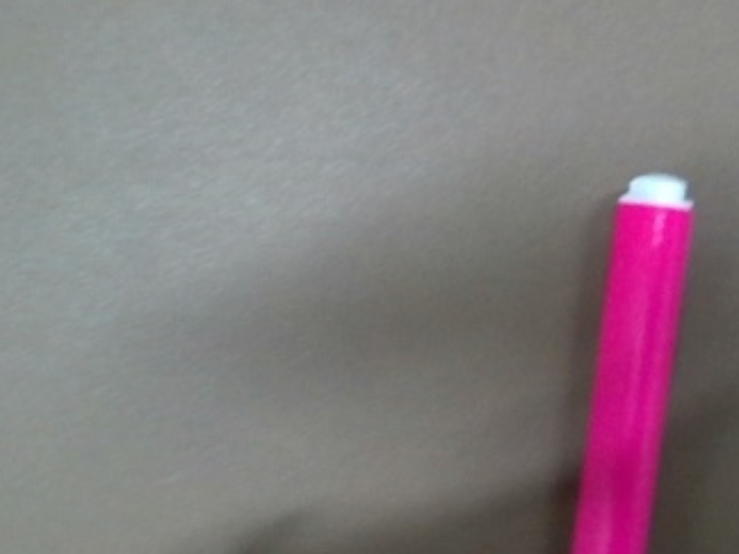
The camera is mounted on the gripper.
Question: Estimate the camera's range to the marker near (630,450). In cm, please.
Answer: around 17.3 cm

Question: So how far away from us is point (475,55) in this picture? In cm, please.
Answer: around 18.1 cm

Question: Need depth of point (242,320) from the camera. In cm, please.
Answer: around 18.8 cm

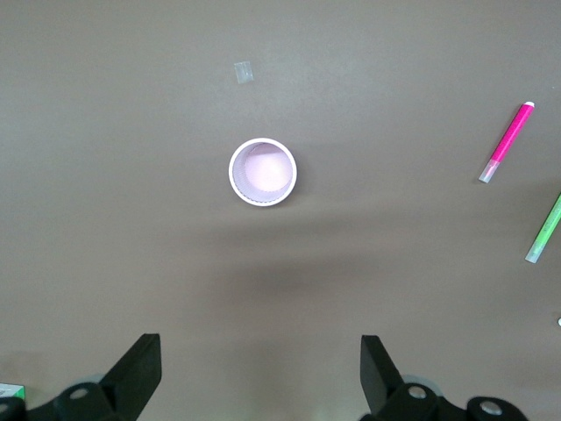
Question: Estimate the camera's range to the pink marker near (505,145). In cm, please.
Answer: around 51.6 cm

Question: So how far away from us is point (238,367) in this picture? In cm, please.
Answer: around 62.1 cm

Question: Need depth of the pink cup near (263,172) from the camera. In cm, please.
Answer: around 54.2 cm

